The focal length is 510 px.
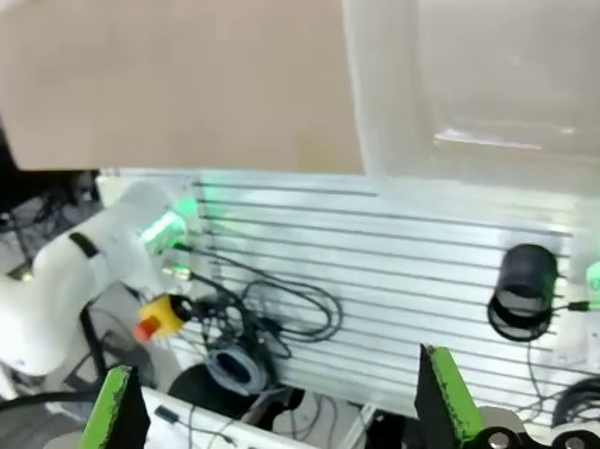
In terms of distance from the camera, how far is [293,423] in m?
0.974

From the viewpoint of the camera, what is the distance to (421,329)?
74.7 centimetres

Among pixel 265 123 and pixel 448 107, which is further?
pixel 265 123

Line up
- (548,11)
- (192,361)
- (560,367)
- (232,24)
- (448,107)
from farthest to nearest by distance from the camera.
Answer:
(192,361) → (560,367) → (232,24) → (448,107) → (548,11)

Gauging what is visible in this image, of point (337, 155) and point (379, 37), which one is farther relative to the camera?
point (337, 155)

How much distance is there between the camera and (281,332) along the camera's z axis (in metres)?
0.883

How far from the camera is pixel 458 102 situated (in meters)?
0.437

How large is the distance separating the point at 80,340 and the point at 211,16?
527 millimetres

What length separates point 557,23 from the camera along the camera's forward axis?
36.3 cm

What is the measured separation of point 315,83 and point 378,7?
14.5cm

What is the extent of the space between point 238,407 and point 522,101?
84.4cm

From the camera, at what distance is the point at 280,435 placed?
0.902 meters

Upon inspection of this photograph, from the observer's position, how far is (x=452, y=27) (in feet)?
1.341

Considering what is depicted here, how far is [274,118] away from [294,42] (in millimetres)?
87

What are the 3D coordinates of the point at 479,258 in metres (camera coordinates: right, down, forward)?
(0.240, 0.043, 0.655)

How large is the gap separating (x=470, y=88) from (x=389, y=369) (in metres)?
0.527

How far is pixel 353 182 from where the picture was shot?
2.281 feet

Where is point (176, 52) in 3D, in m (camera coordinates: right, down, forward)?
(-0.139, -0.200, 0.556)

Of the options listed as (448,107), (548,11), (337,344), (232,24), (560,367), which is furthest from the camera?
(337,344)

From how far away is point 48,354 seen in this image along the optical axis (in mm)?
607

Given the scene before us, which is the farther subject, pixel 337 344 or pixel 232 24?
pixel 337 344

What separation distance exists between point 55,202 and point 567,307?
1.985m

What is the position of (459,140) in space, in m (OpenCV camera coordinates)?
(0.148, -0.078, 0.453)
